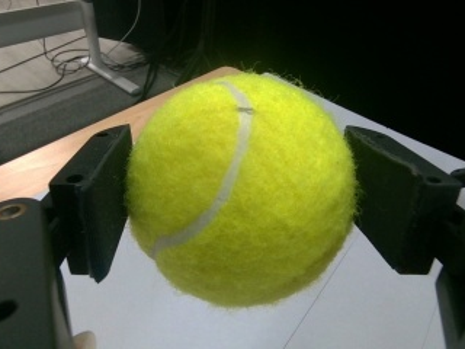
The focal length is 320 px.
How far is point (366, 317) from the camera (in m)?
0.29
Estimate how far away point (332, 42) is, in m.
1.16
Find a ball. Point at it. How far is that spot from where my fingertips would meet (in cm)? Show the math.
Where the fingertips would meet: pixel (229, 160), depth ~ 10.8 cm
Ball: pixel (240, 172), depth ~ 7.7 cm
Ahead = object depth - fingertip depth = 7.7 - 10.8 = -3.1 cm
Right of the fingertips ~ 0.1 cm
Down from the fingertips ~ 0.4 cm
Distance = sqrt(ahead**2 + right**2 + down**2) = sqrt((-3.1)**2 + 0.1**2 + 0.4**2) = 3.1 cm
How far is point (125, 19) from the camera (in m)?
1.87
